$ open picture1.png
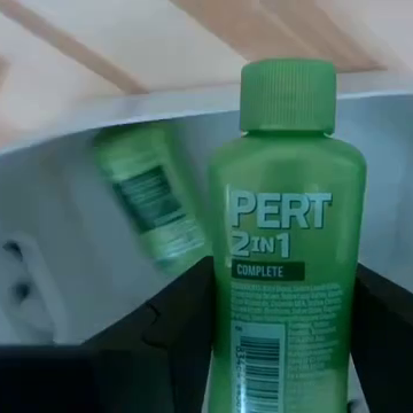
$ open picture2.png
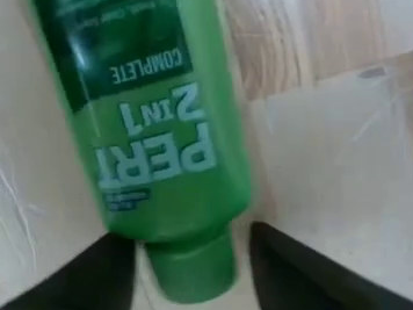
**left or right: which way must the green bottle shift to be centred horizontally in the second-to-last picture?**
left

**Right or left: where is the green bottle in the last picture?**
left

